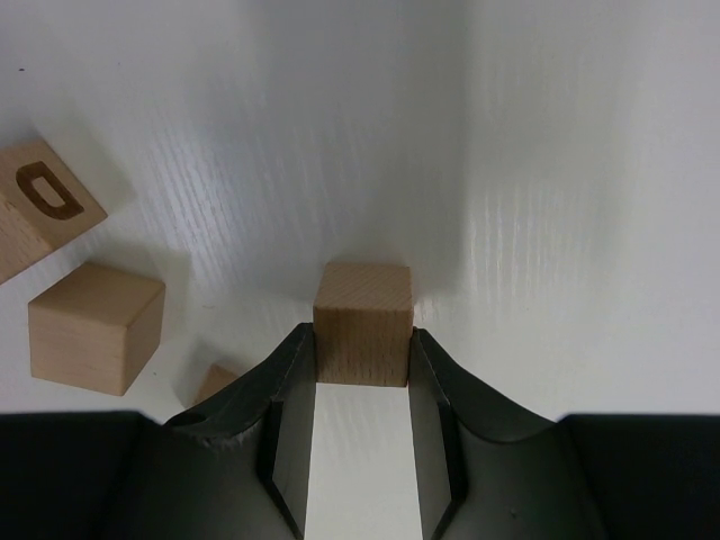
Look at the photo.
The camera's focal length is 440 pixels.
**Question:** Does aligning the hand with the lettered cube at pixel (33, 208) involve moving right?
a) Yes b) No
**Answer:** b

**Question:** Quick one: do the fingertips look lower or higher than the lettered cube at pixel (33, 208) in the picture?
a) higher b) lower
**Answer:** b

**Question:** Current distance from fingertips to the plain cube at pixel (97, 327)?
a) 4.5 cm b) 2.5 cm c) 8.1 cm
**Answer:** c

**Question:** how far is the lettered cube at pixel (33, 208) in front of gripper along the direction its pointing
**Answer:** 1.4 cm.

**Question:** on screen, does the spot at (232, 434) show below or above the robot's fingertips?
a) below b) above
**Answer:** a

